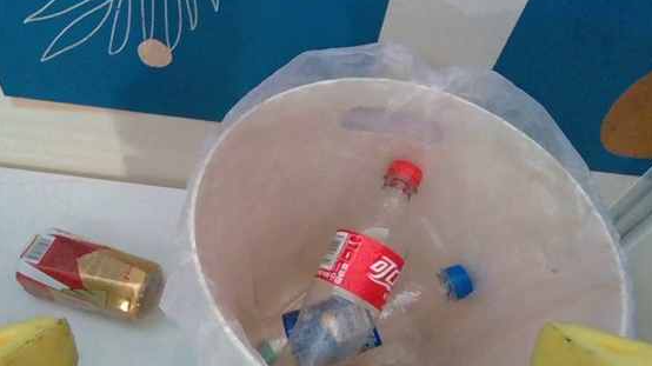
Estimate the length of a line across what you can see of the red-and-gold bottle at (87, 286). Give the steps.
Real size ≈ 7.1 cm
Opposite edges: (81, 310), (99, 245)
Size in pixels = sqrt((99 - 81)^2 + (310 - 245)^2) = 67 px
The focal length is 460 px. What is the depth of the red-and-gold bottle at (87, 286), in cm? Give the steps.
Depth = focal length * real size / size in pixels = 460 * 7.1 / 67 = 48.7 cm
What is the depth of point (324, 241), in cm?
49.2
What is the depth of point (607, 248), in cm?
28.0
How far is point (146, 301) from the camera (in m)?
0.500
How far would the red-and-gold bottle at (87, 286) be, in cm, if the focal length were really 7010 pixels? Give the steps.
Depth = focal length * real size / size in pixels = 7010 * 7.1 / 67 = 742.9 cm
